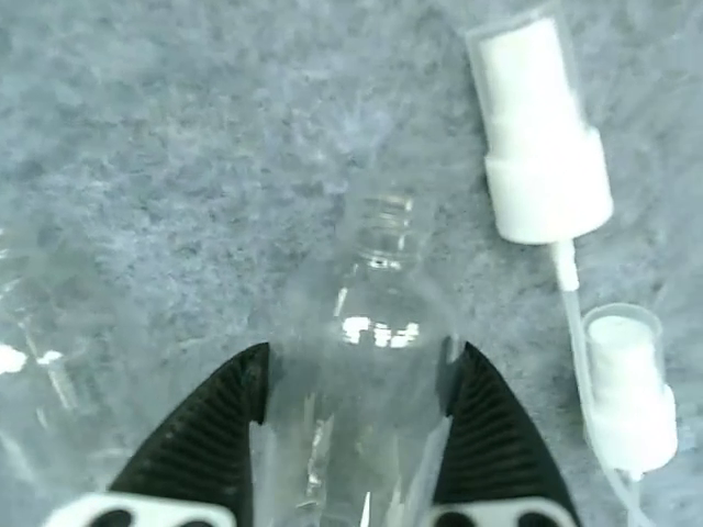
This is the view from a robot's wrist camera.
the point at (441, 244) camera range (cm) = 11.9
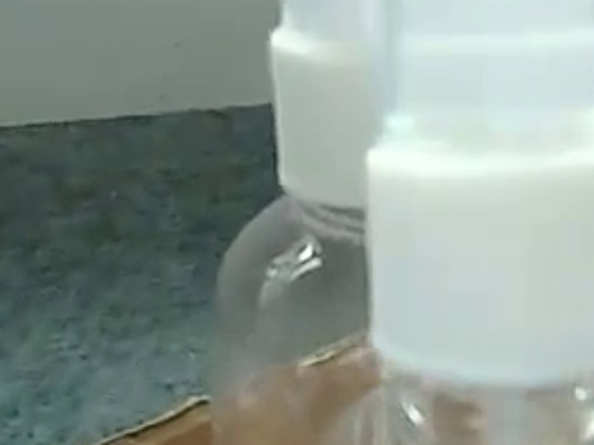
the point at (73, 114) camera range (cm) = 35.6
